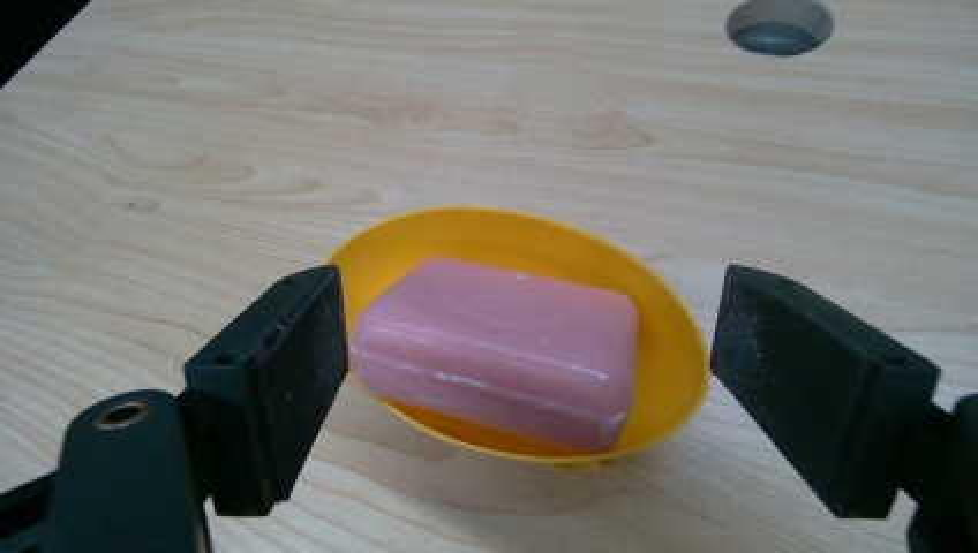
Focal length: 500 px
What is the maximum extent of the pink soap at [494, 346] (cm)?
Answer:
About 7.5 cm, I think.
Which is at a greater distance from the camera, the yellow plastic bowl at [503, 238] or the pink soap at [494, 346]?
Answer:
The yellow plastic bowl is farther.
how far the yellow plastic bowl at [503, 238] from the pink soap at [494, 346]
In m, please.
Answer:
Around 0.054 m, point to point.
